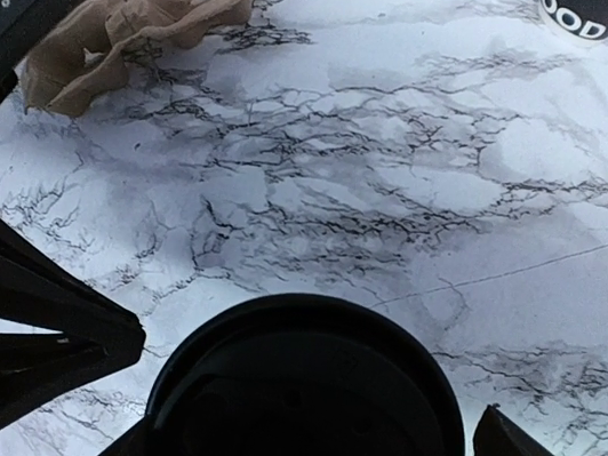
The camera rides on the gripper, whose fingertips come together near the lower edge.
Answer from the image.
The brown cup carrier located at 135,6 is positioned to the gripper's left.
The brown cup carrier located at 135,6 appears at a camera distance of 233 millimeters.
